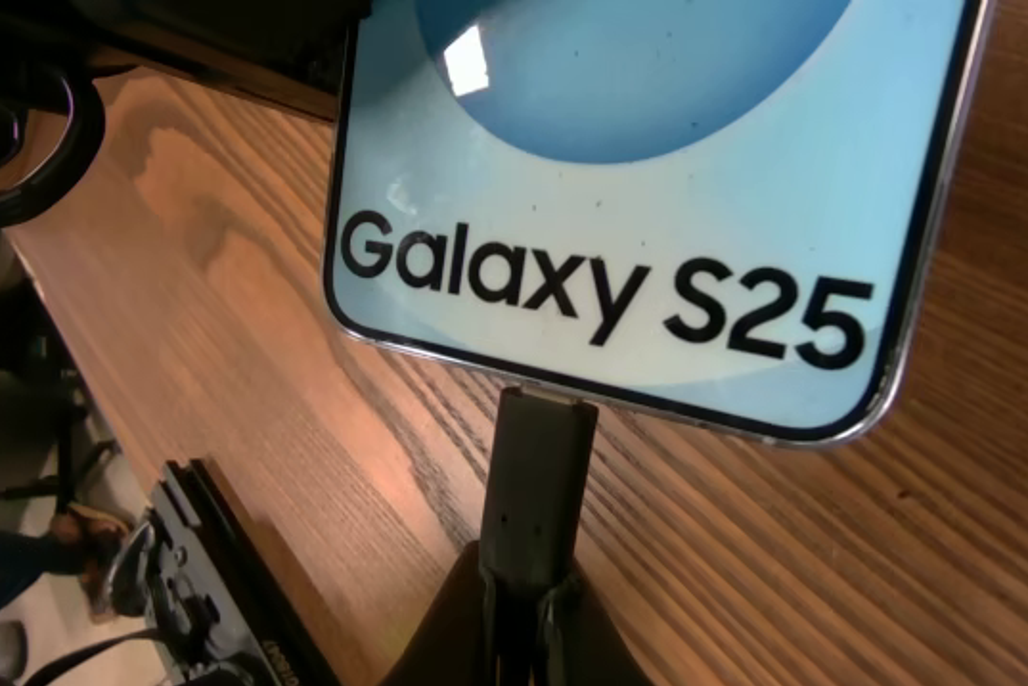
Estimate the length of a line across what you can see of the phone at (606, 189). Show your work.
Physical size ≈ 7.0 cm
Opposite edges: (333, 159), (937, 227)
Apparent size = √((937 − 333)² + (227 − 159)²) = 608 px
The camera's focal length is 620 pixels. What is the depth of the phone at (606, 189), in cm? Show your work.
Distance = focal length × physical size / apparent size = 620 × 7.0 / 608 = 7.1 cm
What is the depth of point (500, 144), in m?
0.073
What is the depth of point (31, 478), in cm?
187.0
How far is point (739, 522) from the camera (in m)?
0.185
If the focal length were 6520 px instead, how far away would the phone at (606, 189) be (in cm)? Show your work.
Distance = focal length × physical size / apparent size = 6520 × 7.0 / 608 = 75.1 cm
